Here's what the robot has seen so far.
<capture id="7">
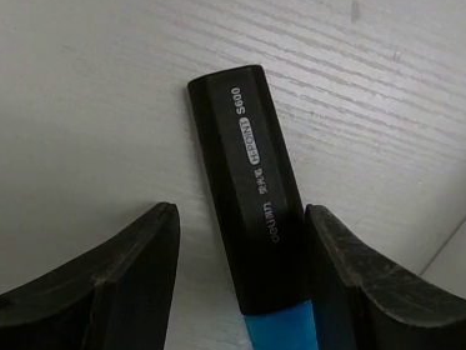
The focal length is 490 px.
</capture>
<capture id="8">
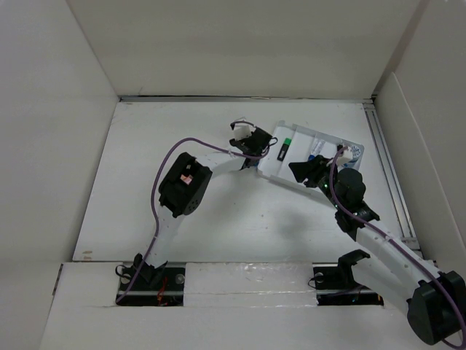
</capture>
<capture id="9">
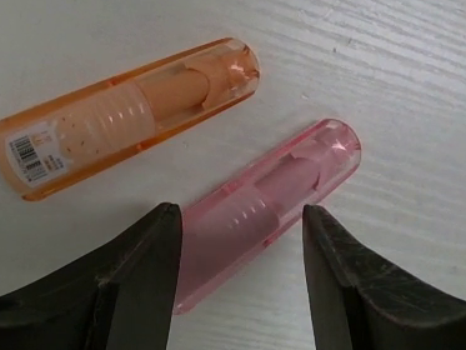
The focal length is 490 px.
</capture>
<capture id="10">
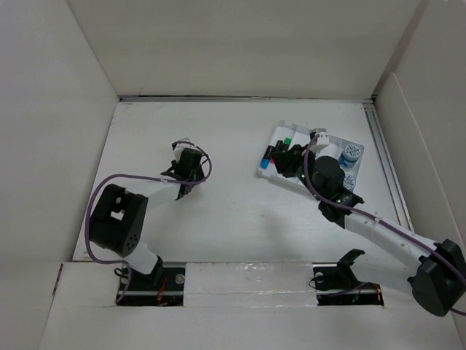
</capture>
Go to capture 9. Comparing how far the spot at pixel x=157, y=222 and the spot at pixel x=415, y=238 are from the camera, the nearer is the spot at pixel x=157, y=222.
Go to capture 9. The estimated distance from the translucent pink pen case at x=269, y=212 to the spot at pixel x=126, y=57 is 0.07 m.
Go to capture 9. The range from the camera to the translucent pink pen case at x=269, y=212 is 0.16 m.
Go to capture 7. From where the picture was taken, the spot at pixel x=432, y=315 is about 0.06 m away.
